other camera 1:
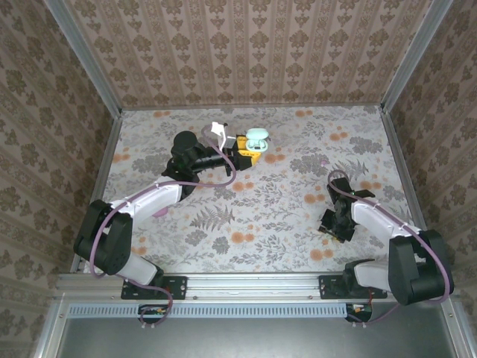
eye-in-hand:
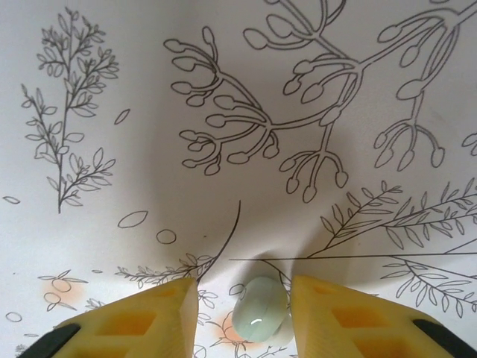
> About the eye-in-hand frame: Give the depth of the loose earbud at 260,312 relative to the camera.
around 9.0 centimeters
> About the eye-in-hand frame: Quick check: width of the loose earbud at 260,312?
around 1.6 centimeters
